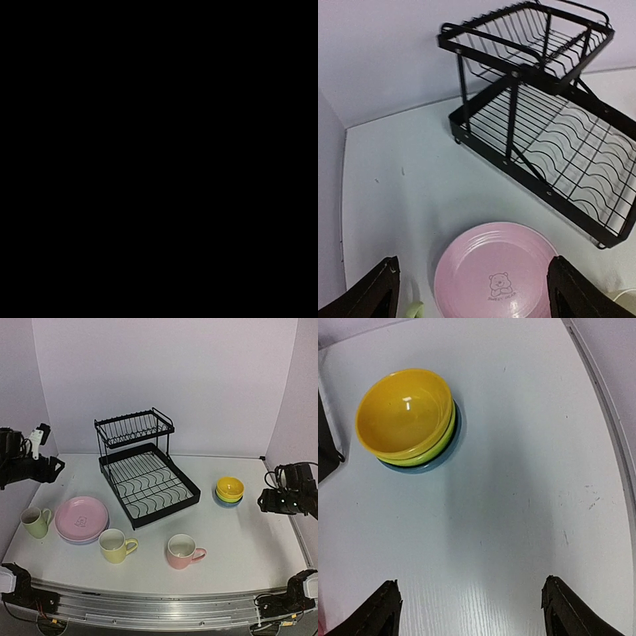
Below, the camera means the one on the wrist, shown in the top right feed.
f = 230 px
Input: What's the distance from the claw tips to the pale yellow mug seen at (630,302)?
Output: approximately 0.322 m
